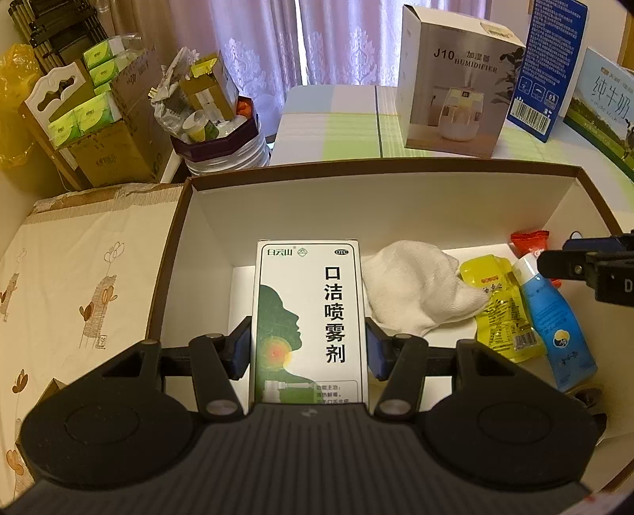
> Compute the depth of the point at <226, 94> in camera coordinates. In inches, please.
29.9in
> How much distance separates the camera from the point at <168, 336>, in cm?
13.8cm
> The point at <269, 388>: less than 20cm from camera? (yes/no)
yes
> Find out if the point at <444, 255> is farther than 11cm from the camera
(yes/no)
yes
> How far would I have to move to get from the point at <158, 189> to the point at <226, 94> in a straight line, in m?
0.342m
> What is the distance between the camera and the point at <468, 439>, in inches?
1.7in
